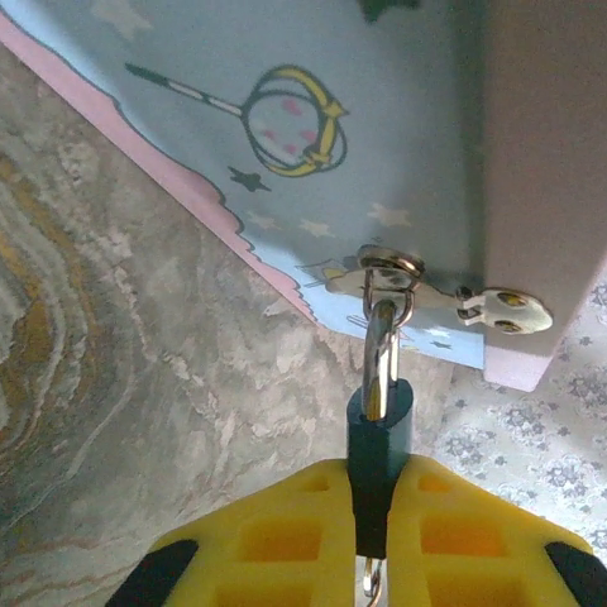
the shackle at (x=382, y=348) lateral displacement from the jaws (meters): 0.002 right
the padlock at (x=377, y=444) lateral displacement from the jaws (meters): 0.001 right
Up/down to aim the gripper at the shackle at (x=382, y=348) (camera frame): up
